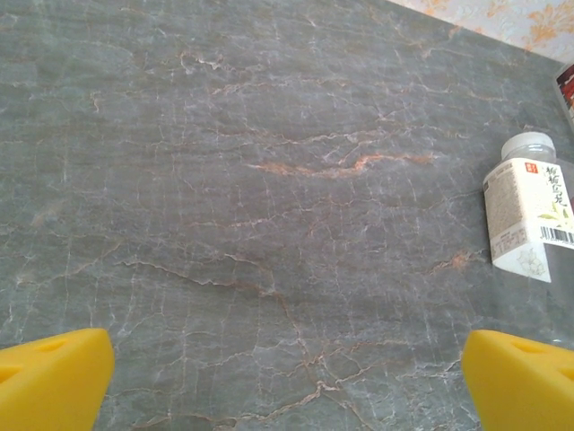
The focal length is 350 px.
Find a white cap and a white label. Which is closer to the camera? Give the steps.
White cap: pixel (531, 138), depth: about 30.7 cm
White label: pixel (529, 208), depth: about 26.0 cm
Depths: 26.0 < 30.7
Closer to the camera: white label
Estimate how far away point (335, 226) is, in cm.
27.3
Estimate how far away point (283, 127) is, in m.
0.310
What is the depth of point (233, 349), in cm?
21.7
